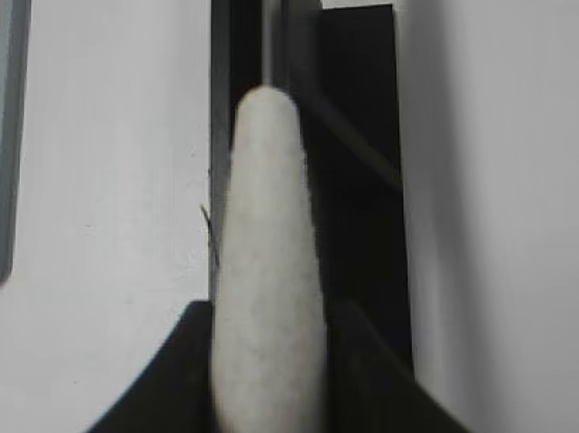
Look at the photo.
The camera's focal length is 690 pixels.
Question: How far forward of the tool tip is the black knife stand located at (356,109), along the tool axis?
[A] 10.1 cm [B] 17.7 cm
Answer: B

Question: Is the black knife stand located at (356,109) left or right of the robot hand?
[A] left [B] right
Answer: B

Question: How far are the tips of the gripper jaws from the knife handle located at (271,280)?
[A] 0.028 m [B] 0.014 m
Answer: A

